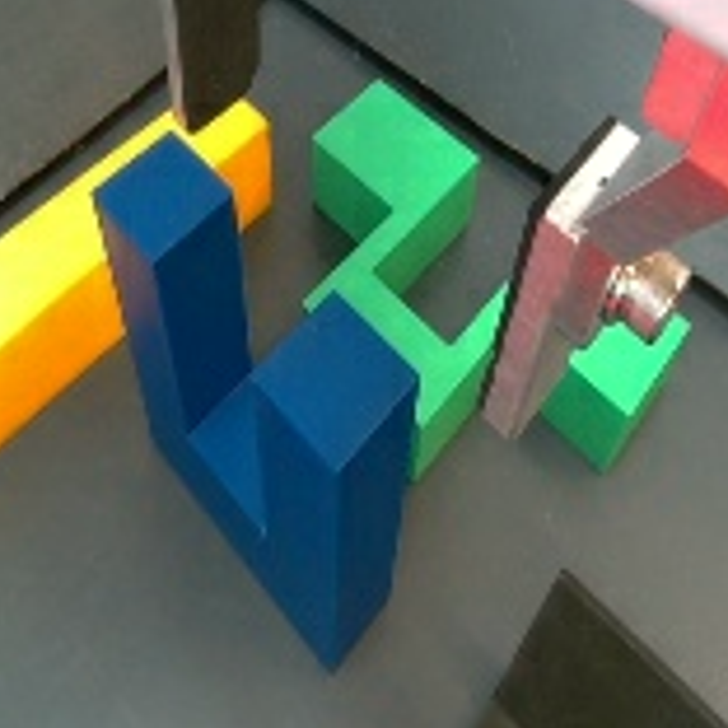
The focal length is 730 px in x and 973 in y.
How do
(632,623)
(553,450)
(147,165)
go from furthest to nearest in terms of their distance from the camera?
(553,450)
(632,623)
(147,165)

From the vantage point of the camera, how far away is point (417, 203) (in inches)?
12.20

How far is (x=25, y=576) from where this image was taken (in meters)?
0.254

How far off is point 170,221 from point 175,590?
0.350ft

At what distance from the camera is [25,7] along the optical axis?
33.6cm

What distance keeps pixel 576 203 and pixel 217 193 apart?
12.2 cm

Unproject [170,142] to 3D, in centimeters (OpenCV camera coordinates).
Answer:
(-5.8, -5.0, 21.6)

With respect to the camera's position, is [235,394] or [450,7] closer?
[235,394]

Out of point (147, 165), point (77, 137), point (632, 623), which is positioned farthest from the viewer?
point (77, 137)

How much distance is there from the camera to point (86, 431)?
0.930ft

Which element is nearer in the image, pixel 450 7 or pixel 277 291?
pixel 277 291

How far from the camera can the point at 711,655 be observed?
25.8 centimetres

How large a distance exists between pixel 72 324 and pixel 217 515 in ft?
0.274

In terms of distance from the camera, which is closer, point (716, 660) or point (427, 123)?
point (716, 660)

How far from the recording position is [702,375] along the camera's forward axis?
313 mm

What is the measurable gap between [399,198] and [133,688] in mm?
178

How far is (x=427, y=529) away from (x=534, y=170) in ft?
0.519

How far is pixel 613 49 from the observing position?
1.095 ft

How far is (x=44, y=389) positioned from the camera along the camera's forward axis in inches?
11.18

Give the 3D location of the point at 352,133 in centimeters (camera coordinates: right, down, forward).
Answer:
(-0.6, -7.7, 32.8)

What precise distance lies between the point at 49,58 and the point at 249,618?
0.230 meters

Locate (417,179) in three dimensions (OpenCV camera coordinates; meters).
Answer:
(0.022, -0.059, 0.316)

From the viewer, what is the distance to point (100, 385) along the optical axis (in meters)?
0.294
